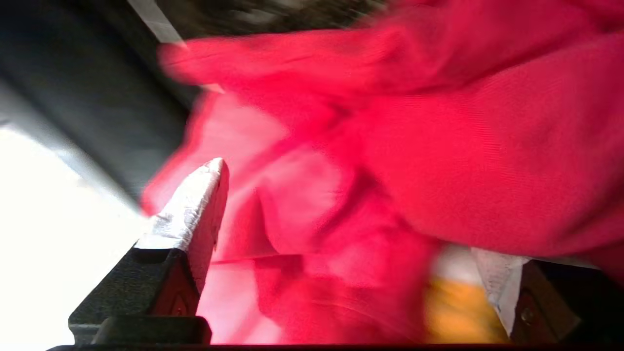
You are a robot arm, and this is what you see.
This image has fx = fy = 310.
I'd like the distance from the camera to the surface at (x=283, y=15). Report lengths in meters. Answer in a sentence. I'd say 0.221 m.
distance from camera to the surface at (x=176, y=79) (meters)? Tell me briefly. 0.222 m from the camera.
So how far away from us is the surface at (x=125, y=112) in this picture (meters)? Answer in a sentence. That's 0.209 m.
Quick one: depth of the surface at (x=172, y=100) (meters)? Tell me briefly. Looks like 0.222 m.
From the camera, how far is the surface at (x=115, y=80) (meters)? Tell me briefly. Maybe 0.206 m.
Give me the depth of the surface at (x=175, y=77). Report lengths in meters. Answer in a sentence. Its depth is about 0.222 m.
